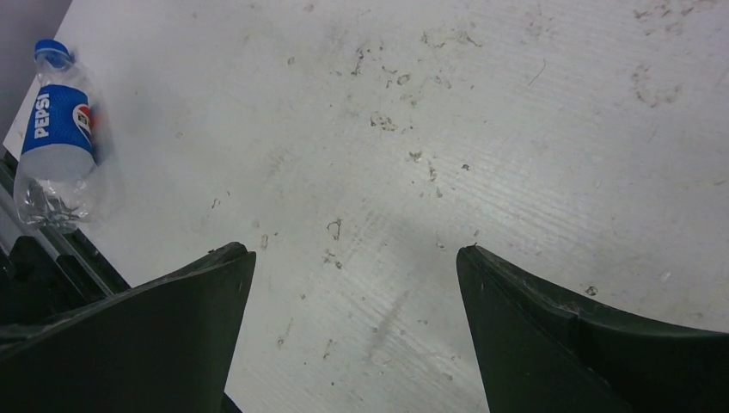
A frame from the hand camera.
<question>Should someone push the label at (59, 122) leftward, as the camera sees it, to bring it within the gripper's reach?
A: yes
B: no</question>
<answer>B</answer>
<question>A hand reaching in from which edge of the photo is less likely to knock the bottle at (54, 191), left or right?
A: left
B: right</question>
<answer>B</answer>
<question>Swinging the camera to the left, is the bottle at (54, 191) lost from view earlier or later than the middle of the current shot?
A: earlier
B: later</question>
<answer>B</answer>
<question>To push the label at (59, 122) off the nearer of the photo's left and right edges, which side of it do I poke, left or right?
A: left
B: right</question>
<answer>B</answer>
